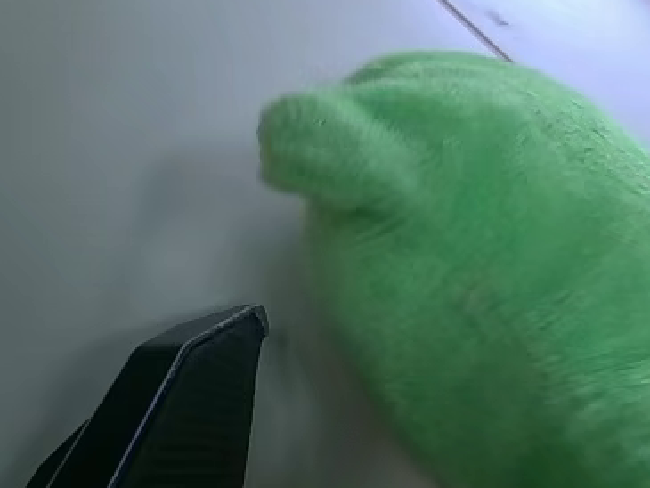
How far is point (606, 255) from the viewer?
77 mm

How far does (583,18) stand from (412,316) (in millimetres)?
219

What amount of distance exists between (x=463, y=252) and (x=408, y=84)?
27 millimetres

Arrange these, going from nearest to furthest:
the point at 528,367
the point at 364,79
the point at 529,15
the point at 528,367 < the point at 364,79 < the point at 529,15

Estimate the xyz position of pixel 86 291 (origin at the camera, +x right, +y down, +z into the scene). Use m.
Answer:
(-0.033, 0.007, 0.101)

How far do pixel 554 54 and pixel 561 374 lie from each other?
0.182 m

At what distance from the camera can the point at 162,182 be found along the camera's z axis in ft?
0.374

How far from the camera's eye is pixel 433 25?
0.192 metres

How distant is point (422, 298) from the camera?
82mm

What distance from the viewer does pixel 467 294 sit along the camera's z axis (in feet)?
0.259

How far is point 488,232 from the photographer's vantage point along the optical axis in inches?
3.23

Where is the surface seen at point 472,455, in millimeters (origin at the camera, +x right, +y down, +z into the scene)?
(17, 24, 77)

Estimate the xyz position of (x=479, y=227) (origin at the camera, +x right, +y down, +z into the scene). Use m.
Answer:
(0.019, -0.002, 0.083)

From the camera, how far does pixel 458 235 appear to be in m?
0.083

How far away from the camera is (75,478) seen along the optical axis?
6.3cm

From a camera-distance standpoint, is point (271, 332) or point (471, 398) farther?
point (271, 332)

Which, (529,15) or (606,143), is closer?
(606,143)

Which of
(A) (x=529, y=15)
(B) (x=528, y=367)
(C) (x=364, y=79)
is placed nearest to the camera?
(B) (x=528, y=367)

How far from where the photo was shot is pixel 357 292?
88mm

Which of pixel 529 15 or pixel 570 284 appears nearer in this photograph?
pixel 570 284

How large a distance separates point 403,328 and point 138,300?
0.041 meters
